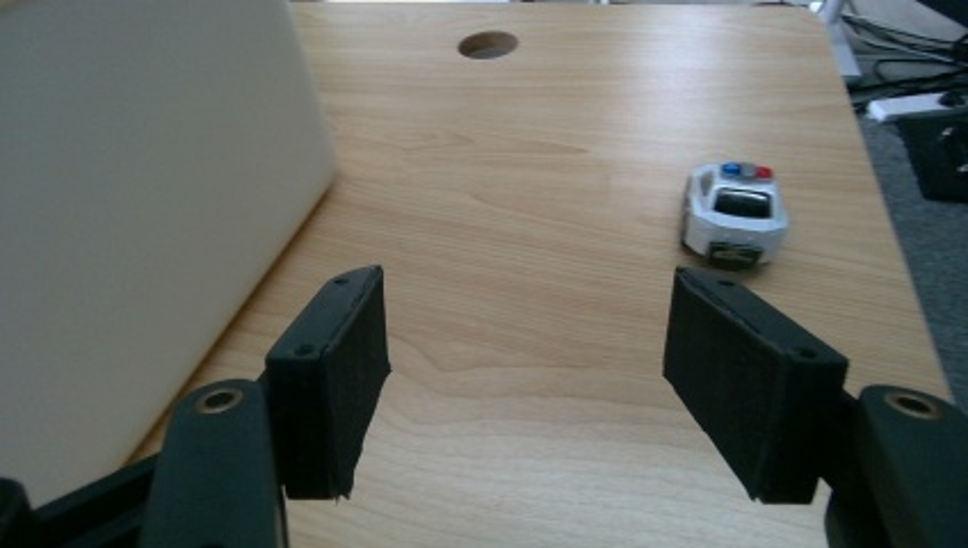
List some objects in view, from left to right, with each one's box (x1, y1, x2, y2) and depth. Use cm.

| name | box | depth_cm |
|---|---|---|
| white panel | [0, 0, 333, 502] | 17.6 |
| white toy police car | [683, 162, 788, 269] | 21.9 |
| white power strip | [868, 94, 968, 123] | 126.1 |

